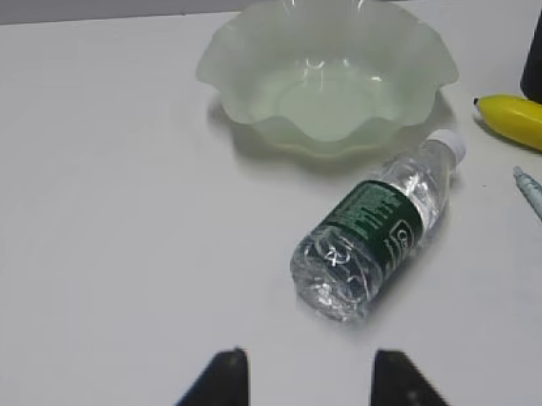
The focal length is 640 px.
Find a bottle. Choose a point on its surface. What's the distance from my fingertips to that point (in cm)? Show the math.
Where the fingertips would meet: pixel (306, 393), depth ≈ 12.0 cm
Bottle: pixel (379, 233), depth ≈ 41.2 cm
Ahead = object depth - fingertip depth = 41.2 - 12.0 = 29.2 cm
Right of the fingertips ≈ 5.3 cm
Down from the fingertips ≈ -2.6 cm
Straight-line distance = √(ahead² + right² + down²) = √(29.2² + 5.3² + (-2.6)²) = 29.8 cm
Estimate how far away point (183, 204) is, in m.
0.501
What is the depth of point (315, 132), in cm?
55.8
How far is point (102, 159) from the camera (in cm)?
53.8
